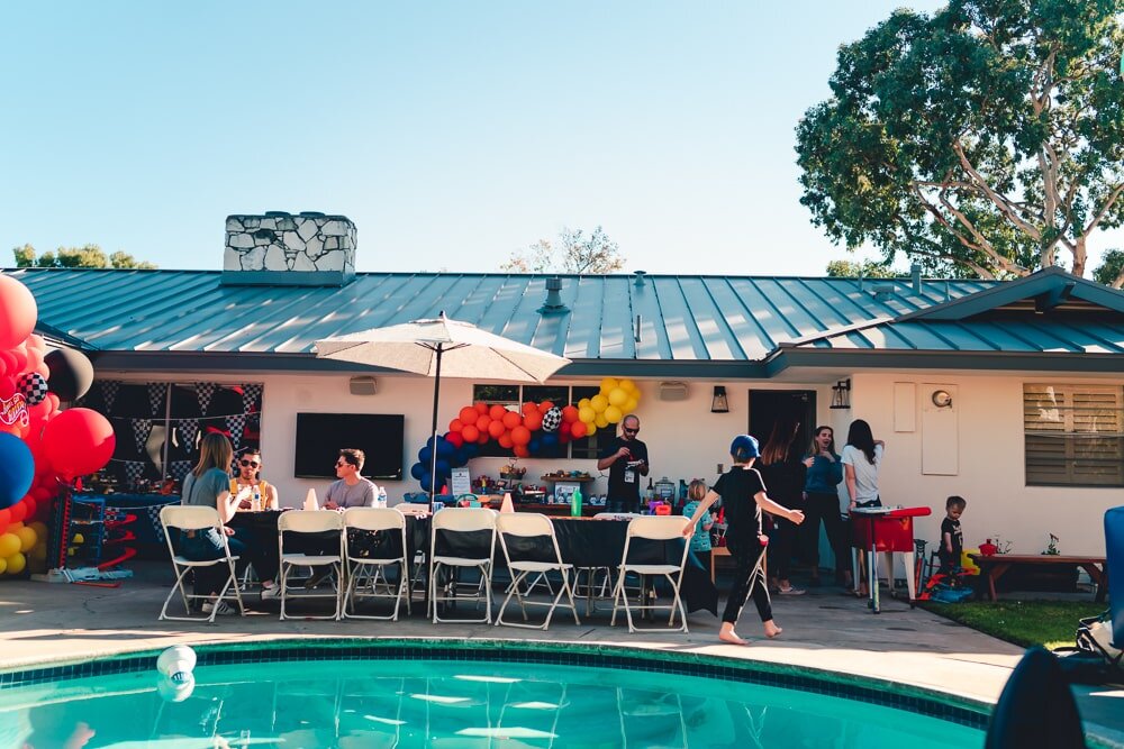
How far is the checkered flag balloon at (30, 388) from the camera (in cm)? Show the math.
Opposite edges: (32, 372), (32, 405)
Physical size ~ 30.2 cm
Size in the image = 405 - 372 = 33 px
Focal length ~ 910 px
Distance from the camera = focal length * physical size / size in the image = 910 * 30.2 / 33 = 832.8 cm
